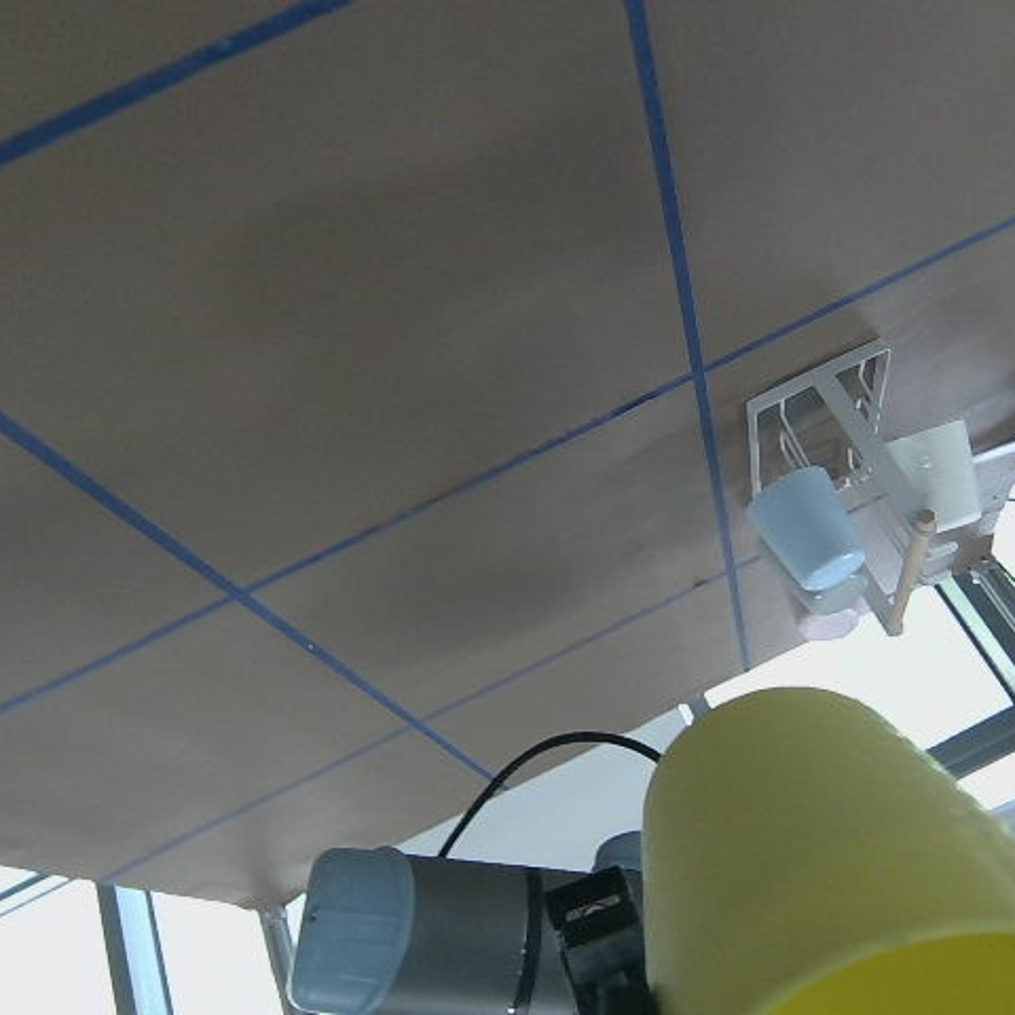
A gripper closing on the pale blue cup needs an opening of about 6.7 cm.
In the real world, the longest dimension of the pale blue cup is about 9.8 cm.
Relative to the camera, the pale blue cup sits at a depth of 79.7 cm.
